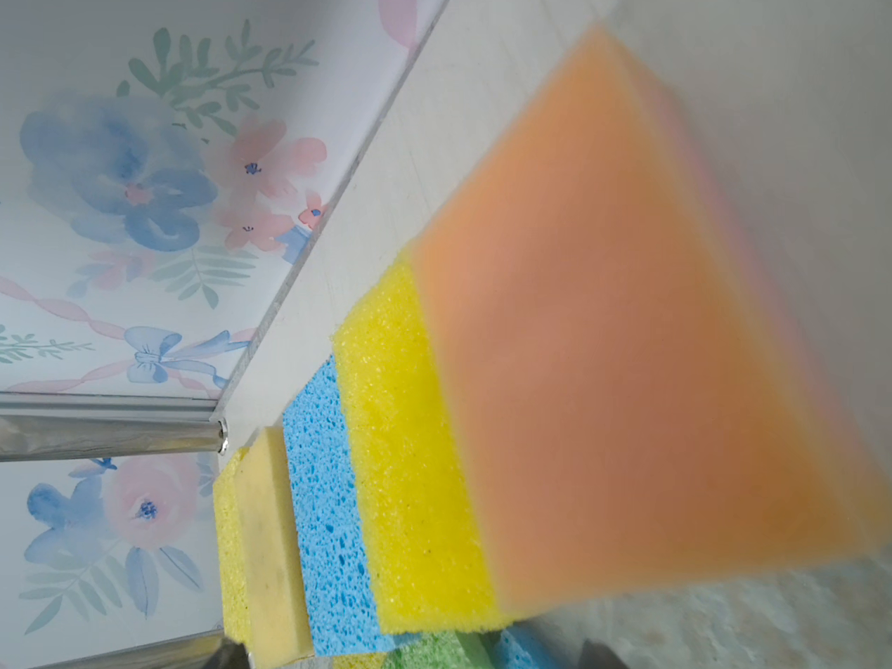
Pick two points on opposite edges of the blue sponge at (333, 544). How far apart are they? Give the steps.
Actual size ≈ 12.1 cm
Endpoints: (296, 397), (362, 653)
Size in pixels = √((362 - 296)² + (653 - 397)²) = 264 px
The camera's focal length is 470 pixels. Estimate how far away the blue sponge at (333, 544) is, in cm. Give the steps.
Depth = focal length × actual size / size in pixels = 470 × 12.1 / 264 = 21.5 cm
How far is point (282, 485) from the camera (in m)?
0.261
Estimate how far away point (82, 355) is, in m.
0.588
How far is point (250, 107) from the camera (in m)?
0.357
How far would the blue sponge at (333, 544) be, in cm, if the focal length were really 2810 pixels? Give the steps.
Depth = focal length × actual size / size in pixels = 2810 × 12.1 / 264 = 128.8 cm
